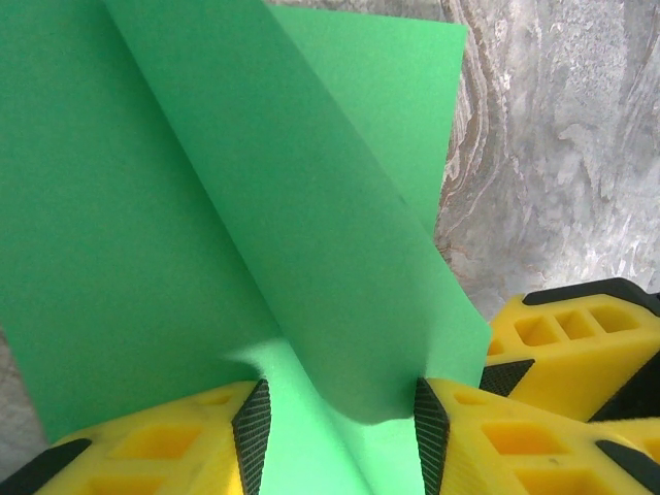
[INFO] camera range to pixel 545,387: 11.7 centimetres
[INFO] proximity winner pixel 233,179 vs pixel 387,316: pixel 233,179
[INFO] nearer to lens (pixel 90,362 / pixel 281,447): pixel 90,362
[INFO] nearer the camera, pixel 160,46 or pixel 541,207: pixel 160,46
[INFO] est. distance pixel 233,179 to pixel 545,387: 10.7 centimetres
